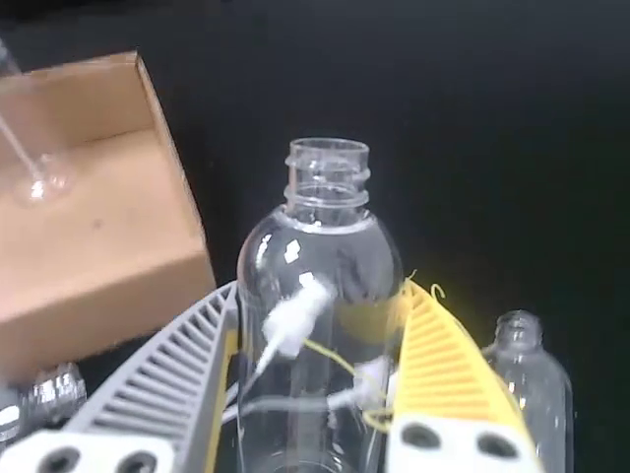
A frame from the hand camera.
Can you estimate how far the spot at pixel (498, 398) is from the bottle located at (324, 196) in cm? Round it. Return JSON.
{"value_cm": 6}
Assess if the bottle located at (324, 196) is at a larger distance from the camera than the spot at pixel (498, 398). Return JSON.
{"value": true}
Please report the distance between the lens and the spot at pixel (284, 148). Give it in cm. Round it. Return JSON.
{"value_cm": 34}
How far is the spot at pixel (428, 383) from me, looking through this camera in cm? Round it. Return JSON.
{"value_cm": 9}
